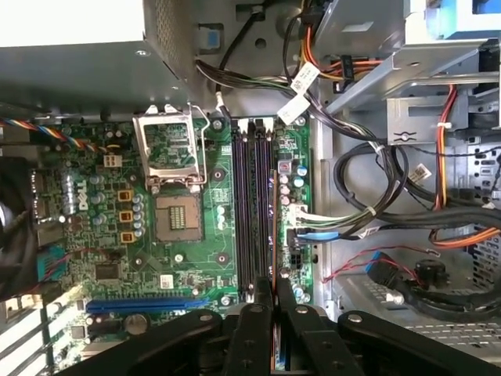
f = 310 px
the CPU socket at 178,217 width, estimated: 4 cm.
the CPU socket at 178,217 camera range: 27 cm.
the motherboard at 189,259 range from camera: 28 cm.
